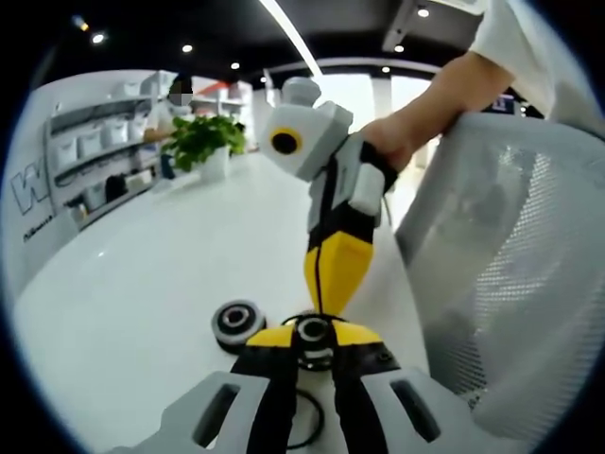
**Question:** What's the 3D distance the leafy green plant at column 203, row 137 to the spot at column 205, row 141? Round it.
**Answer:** about 2 cm

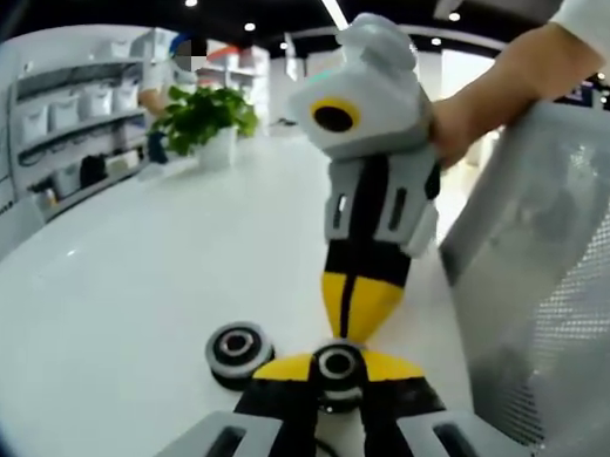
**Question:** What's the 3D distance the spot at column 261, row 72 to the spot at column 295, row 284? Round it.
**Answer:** about 491 cm

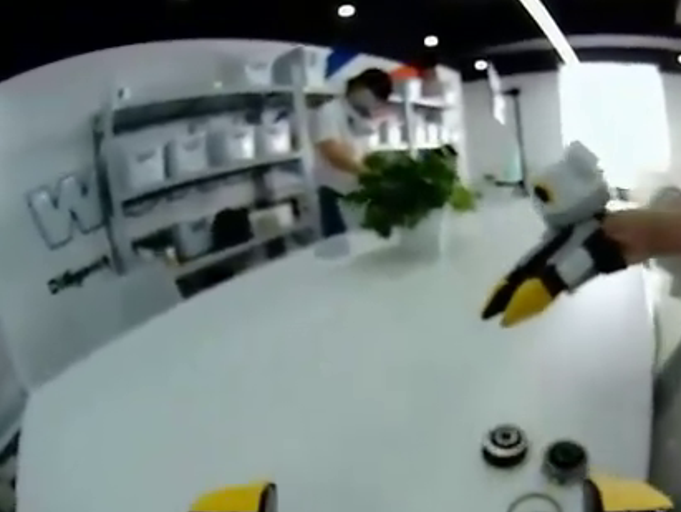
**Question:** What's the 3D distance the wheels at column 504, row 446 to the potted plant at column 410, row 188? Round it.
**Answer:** about 74 cm

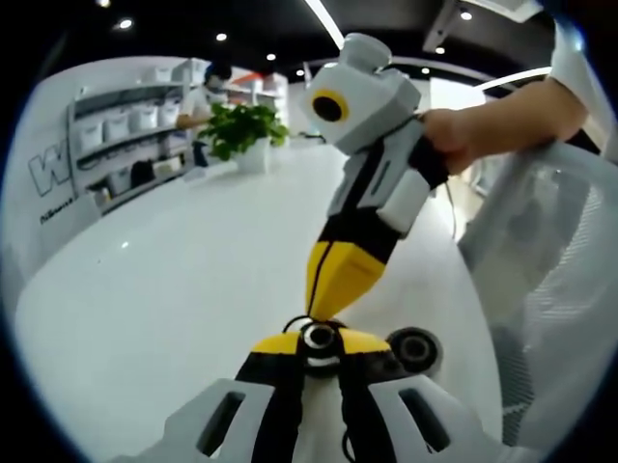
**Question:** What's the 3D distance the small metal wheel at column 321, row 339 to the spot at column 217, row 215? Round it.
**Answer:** about 33 cm

